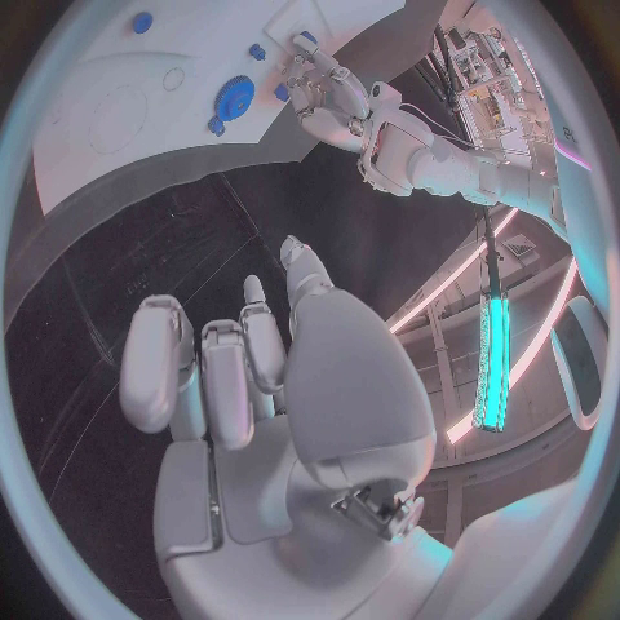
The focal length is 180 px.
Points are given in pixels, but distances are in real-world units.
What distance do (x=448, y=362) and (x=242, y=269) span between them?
2.634 metres

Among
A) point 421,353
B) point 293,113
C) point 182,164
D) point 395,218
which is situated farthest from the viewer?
point 421,353

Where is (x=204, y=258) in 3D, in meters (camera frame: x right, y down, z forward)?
(-0.461, -0.187, 0.721)

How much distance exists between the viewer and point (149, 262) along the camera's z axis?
53.1 cm

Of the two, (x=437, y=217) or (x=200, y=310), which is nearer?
(x=200, y=310)

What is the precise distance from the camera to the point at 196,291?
0.687 meters

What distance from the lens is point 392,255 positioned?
1.117 m

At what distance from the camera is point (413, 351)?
256.4cm

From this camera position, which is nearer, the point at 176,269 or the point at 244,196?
the point at 176,269

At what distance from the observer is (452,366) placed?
2.098m

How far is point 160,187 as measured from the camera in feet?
0.669

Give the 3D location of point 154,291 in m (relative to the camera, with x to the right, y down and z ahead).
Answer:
(-0.606, -0.059, 0.551)

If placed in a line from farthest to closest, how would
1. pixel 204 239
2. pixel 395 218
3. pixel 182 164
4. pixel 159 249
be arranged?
pixel 395 218 → pixel 204 239 → pixel 159 249 → pixel 182 164

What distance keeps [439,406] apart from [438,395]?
0.465ft

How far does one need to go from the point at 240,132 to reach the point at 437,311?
11.220 feet

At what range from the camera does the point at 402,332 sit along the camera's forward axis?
111.11 inches

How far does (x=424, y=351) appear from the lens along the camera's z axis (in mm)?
2422

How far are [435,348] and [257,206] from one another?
2.673 m

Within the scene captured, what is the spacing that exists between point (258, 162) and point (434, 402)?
308.7 centimetres

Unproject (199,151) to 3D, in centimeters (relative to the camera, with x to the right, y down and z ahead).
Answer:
(-17.5, -21.1, 21.5)

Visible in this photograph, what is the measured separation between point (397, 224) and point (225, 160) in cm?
107.7

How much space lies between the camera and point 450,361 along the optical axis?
209.8cm

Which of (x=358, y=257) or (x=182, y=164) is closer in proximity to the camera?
(x=182, y=164)
